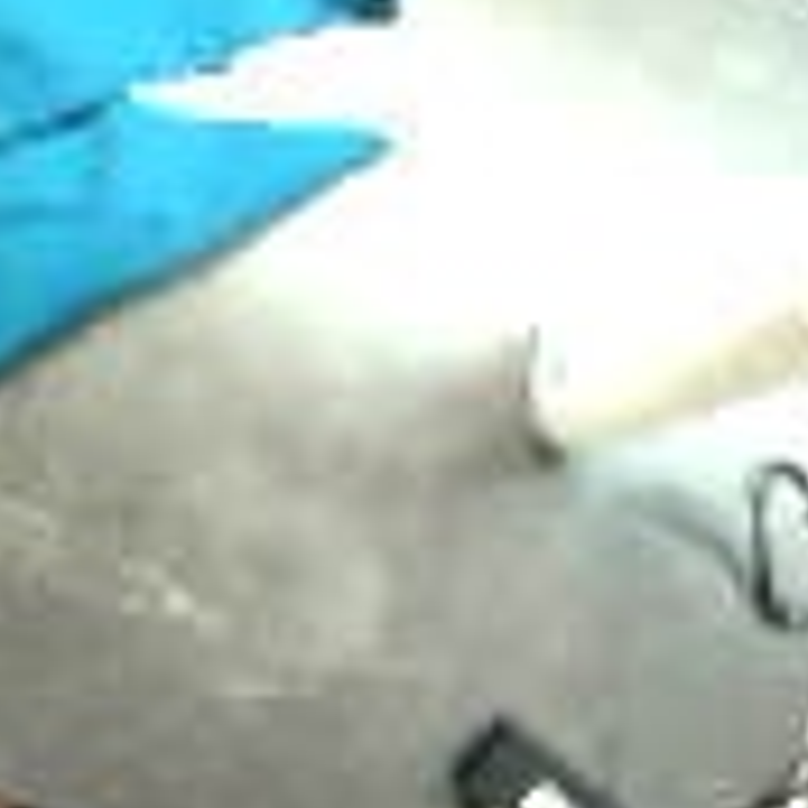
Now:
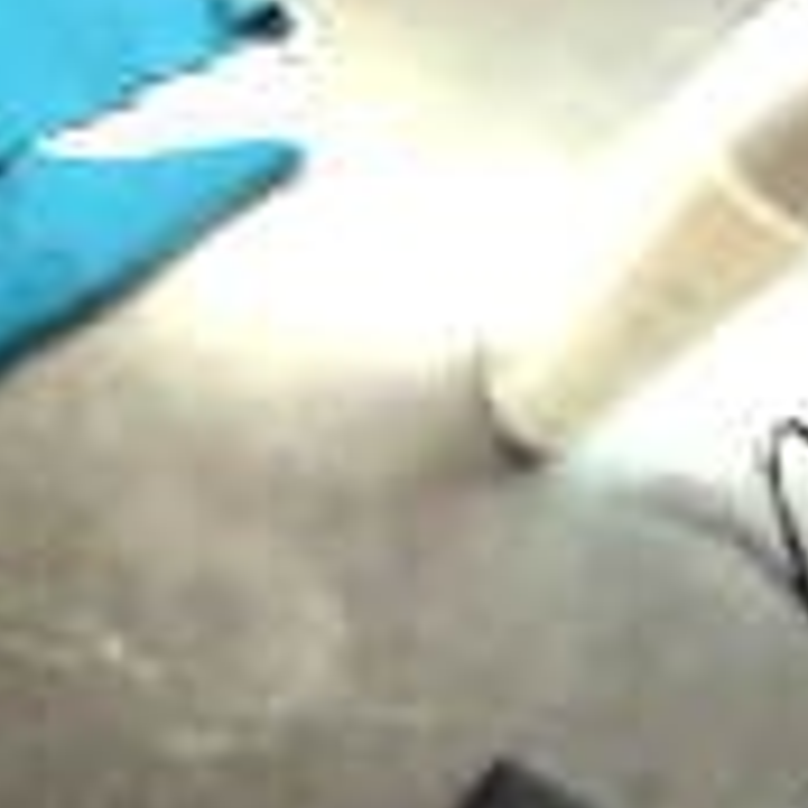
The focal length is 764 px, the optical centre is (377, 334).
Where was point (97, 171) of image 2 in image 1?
[192, 133]
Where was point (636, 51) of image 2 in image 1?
[701, 76]
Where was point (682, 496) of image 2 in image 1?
[677, 506]
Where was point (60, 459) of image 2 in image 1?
[136, 419]
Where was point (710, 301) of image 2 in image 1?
[758, 377]
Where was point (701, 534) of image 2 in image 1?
[687, 541]
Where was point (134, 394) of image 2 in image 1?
[212, 362]
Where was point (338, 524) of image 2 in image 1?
[388, 502]
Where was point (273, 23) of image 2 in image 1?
[382, 5]
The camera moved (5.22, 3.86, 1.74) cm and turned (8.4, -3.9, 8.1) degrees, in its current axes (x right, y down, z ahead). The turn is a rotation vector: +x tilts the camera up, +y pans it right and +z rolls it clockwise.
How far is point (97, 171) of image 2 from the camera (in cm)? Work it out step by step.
Same point in image 1: (192, 133)
Lens distortion: too large to triangulate
Estimated depth ~ 29.4 cm
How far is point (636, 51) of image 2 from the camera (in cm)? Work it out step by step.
Same point in image 1: (701, 76)
Lens distortion: too large to triangulate
Estimated depth ~ 38.1 cm
